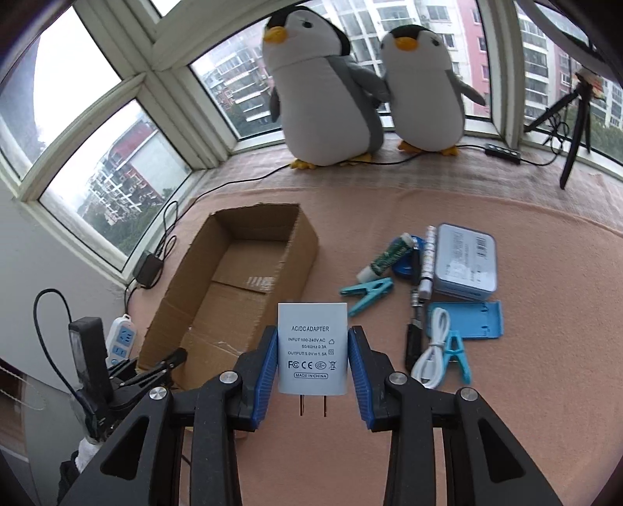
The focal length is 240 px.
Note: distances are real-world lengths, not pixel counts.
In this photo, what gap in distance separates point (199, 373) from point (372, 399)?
0.891 ft

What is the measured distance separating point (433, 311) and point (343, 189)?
0.769ft

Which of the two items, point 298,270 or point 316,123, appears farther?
point 316,123

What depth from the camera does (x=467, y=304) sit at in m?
0.198

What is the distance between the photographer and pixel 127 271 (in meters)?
0.461

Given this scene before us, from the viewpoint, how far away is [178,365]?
284mm

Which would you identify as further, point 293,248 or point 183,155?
point 183,155

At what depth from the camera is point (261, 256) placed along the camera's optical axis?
332 mm

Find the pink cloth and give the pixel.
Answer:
[506, 409]

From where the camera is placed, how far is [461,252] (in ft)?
0.659

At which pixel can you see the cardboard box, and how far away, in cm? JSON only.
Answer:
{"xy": [183, 312], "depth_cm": 30.7}

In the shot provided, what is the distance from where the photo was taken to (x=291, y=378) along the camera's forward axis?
11.1 cm

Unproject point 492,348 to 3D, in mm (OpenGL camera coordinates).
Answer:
(169, -73, -171)

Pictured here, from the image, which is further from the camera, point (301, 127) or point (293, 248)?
point (301, 127)

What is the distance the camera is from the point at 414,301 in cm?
21.0

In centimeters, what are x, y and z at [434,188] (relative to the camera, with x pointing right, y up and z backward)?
(17.1, 11.6, -29.4)

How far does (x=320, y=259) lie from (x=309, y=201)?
0.386ft

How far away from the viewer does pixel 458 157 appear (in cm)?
30.9

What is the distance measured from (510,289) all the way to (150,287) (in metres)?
0.597
